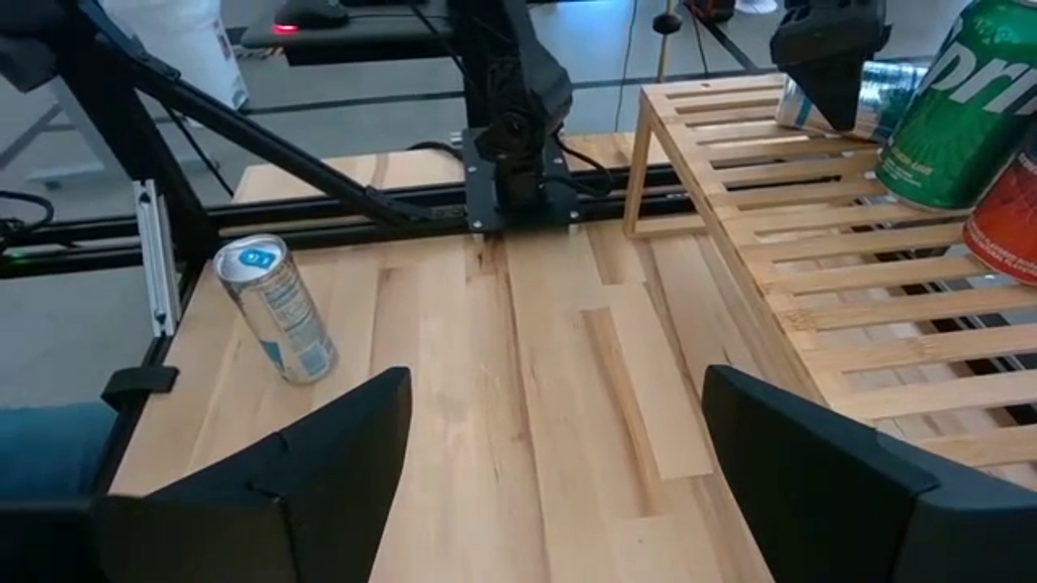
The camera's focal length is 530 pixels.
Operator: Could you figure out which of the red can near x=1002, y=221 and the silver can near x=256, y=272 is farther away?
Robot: Looking at the red can near x=1002, y=221 and the silver can near x=256, y=272, the one further back is the silver can.
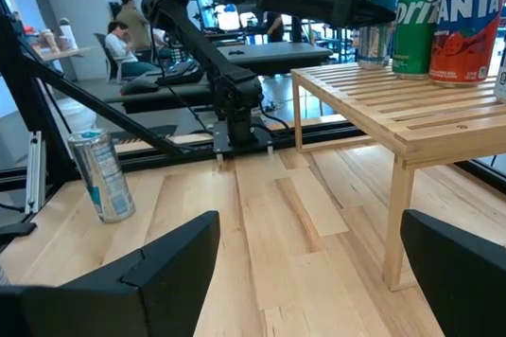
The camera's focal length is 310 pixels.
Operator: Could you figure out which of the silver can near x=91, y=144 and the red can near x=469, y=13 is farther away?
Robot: Looking at the silver can near x=91, y=144 and the red can near x=469, y=13, the one further back is the silver can.
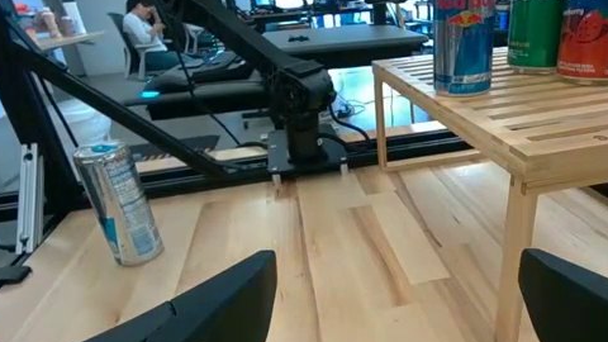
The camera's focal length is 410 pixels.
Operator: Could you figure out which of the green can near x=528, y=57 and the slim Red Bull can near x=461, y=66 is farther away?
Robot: Looking at the green can near x=528, y=57 and the slim Red Bull can near x=461, y=66, the one further back is the green can.
